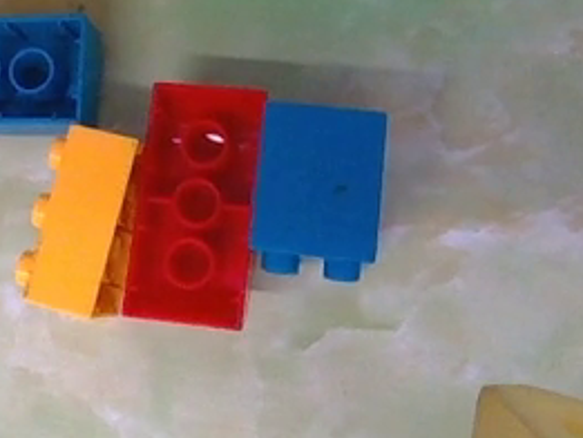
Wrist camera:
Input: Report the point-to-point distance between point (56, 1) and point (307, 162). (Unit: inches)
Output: 4.0 inches
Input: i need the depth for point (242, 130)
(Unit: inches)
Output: 9.4 inches
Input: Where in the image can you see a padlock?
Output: No padlock in view
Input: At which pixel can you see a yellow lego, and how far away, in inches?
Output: (79, 220), 8.9 inches
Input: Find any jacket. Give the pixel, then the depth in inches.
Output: Not in view
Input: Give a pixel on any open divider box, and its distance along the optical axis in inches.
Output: Can't see any open divider box
